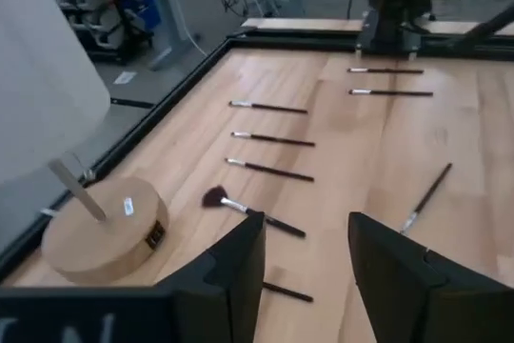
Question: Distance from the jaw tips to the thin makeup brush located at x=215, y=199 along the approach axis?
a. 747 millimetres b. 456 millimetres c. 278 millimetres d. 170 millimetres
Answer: c

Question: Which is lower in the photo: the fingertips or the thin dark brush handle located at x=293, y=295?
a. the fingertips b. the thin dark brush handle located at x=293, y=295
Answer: b

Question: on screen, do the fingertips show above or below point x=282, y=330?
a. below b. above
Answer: b

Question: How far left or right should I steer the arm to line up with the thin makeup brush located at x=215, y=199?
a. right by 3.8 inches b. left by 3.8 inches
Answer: b

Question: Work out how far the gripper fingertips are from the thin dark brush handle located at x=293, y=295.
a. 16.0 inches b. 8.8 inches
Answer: b

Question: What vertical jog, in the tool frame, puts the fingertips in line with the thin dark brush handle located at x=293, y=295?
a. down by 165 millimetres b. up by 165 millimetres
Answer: a

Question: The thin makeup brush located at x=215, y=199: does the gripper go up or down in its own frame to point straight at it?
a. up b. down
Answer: b

